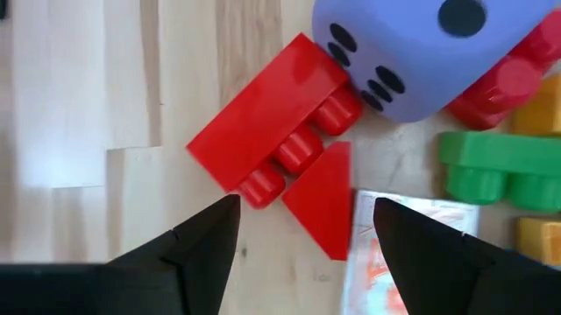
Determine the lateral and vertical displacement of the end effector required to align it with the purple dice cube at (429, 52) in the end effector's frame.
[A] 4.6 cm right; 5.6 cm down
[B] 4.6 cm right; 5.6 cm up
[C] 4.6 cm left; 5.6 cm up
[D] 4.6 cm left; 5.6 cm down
[B]
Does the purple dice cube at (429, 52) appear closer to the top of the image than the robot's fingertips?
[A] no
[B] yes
[B]
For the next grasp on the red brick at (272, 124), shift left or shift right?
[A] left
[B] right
[A]
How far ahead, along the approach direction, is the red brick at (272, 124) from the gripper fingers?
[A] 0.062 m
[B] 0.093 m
[A]
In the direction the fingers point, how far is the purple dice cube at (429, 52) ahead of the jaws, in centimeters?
1.9 cm.
